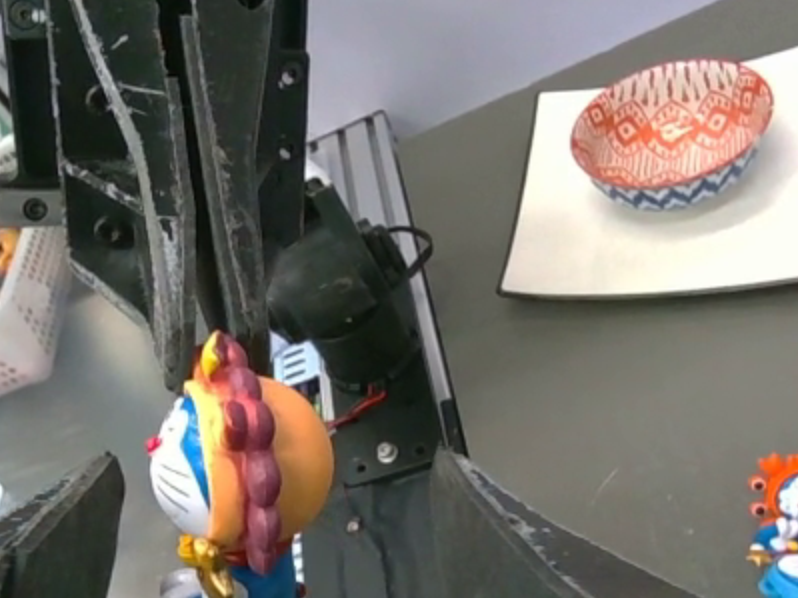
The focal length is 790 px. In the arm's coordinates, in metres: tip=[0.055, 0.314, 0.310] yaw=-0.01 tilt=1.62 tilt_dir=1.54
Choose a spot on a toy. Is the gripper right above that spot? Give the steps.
Toy: pixel (241, 449)
Where the gripper would land: (276, 470)
Gap right in the image ~ 0.011 m (measured in the arm's xy plane; from this camera angle, the point appears left of the landing spot)
Gap up in the image ~ -0.021 m (measured in the arm's xy plane; from this camera angle, the point appears above the landing spot)
Image right, in the arm's axes = (cos(yaw), sin(yaw)) = (cos(-0.01), sin(-0.01)) = (1.000, -0.010)
Image up, in the arm's axes = (-sin(yaw), cos(yaw)) = (0.010, 1.000)
Move = gap right * image right + gap up * image up = 0.011 * (1.000, -0.010) + (-0.021) * (0.010, 1.000) = (0.011, -0.021) m
Target = tip + move = (0.055, 0.314) + (0.011, -0.021) = (0.066, 0.293) m
Length of the move = sqrt(0.011**2 + (-0.021)**2) = 0.024 m
Lined up (within 0.02 m)? 0.024 >= 0.02, so no
